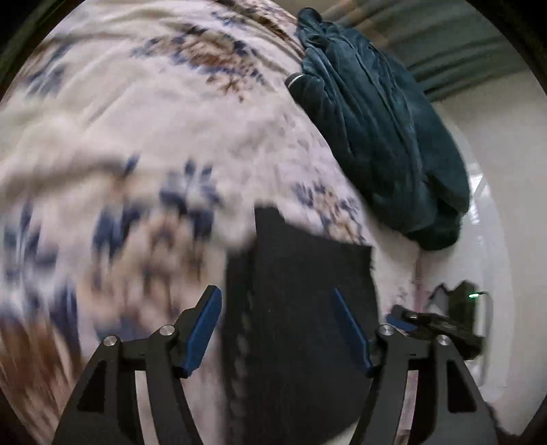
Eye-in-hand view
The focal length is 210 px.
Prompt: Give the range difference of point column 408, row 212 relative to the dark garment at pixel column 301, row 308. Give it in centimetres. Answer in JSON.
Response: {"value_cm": 18.0}

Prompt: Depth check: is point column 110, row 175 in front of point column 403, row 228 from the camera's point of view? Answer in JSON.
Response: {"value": true}

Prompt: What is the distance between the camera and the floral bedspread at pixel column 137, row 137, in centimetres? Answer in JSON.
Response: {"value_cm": 15.0}

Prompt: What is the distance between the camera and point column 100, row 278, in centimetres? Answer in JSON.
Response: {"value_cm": 11.2}

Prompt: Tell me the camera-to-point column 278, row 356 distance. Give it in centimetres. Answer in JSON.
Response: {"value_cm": 18.3}

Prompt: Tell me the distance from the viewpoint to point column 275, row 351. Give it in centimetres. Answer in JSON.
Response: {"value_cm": 18.3}

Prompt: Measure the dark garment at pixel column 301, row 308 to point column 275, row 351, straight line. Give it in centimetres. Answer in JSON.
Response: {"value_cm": 5.8}

